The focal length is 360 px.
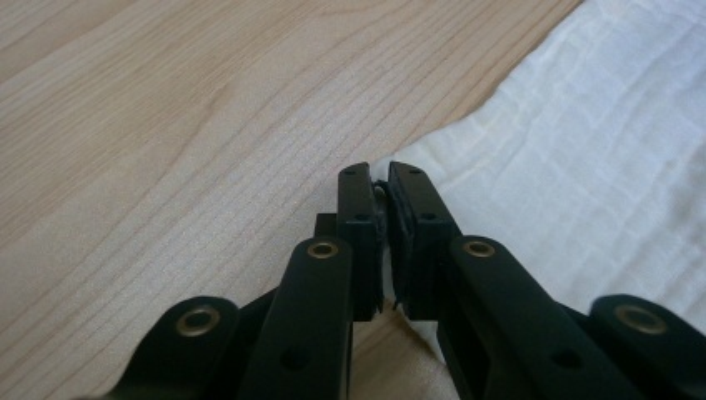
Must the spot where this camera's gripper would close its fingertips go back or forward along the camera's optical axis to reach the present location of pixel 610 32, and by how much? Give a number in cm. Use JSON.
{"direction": "forward", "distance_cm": 2.1}

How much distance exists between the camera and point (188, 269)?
10.8cm

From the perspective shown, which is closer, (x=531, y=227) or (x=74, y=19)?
(x=531, y=227)

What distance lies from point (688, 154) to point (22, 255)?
0.21 meters

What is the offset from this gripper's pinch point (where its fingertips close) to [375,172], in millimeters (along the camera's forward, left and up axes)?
(5, 3, 11)

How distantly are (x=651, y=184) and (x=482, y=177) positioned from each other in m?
0.05

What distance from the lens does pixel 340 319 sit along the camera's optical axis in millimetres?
57

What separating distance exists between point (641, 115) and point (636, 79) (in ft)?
0.05

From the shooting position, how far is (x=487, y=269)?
2.62 inches

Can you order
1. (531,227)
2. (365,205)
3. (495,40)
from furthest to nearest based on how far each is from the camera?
(495,40) → (531,227) → (365,205)

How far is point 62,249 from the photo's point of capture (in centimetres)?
11.0

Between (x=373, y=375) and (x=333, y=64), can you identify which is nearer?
(x=373, y=375)

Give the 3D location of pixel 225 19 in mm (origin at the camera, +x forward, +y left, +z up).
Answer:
(135, 48, 68)

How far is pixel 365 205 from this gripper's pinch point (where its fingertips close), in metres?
0.03

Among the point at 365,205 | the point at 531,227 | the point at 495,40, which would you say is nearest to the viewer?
the point at 365,205

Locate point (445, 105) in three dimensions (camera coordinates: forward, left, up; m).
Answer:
(0.124, -0.032, 0.032)

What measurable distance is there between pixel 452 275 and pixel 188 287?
78 mm

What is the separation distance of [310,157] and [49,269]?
0.283 ft

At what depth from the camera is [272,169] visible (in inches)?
4.62

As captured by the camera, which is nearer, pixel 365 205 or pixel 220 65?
pixel 365 205

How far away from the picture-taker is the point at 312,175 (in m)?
0.12

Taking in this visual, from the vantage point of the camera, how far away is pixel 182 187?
11.6 cm

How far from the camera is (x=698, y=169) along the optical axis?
0.381 ft

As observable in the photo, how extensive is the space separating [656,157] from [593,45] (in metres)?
0.05

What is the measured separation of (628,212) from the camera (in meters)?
0.11

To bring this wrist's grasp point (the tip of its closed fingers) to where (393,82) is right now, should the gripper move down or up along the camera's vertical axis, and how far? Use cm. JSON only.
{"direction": "up", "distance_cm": 4.3}

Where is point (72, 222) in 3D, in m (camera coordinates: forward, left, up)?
(0.113, 0.088, -0.007)
